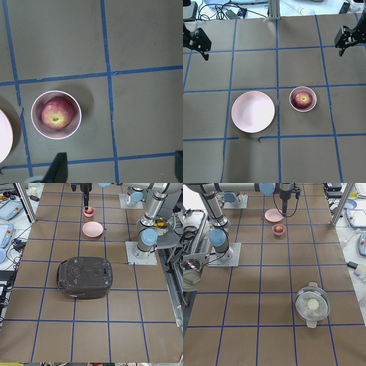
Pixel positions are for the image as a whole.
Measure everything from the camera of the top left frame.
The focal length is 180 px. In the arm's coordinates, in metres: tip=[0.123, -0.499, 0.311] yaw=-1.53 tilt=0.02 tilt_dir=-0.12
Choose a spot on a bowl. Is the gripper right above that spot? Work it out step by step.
Bowl: at (35, 122)
Spot straight below the gripper: (111, 104)
Error right in the image ≈ -0.187 m
Error up in the image ≈ -0.033 m
Image right, in the arm's axes = (cos(yaw), sin(yaw)) = (cos(-1.53), sin(-1.53)) = (0.041, -0.999)
Image up, in the arm's axes = (-sin(yaw), cos(yaw)) = (0.999, 0.041)
Move = error right × image right + error up × image up = -0.187 × (0.041, -0.999) + (-0.033) × (0.999, 0.041) = (-0.041, 0.185) m
Target = tip + move = (0.123, -0.499) + (-0.041, 0.185) = (0.082, -0.314) m
Length of the move = √((-0.041)² + 0.185²) = 0.189 m
Lined up (within 0.02 m)? 0.189 ≥ 0.02, so no
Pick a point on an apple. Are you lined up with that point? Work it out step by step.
Apple: at (57, 116)
Spot straight below the gripper: (111, 104)
Error right in the image ≈ -0.126 m
Error up in the image ≈ -0.016 m
Image right, in the arm's axes = (cos(yaw), sin(yaw)) = (cos(-1.53), sin(-1.53)) = (0.041, -0.999)
Image up, in the arm's axes = (-sin(yaw), cos(yaw)) = (0.999, 0.041)
Move = error right × image right + error up × image up = -0.126 × (0.041, -0.999) + (-0.016) × (0.999, 0.041) = (-0.021, 0.125) m
Target = tip + move = (0.123, -0.499) + (-0.021, 0.125) = (0.102, -0.374) m
Length of the move = √((-0.021)² + 0.125²) = 0.127 m
Lined up (within 0.02 m)? 0.127 ≥ 0.02, so no
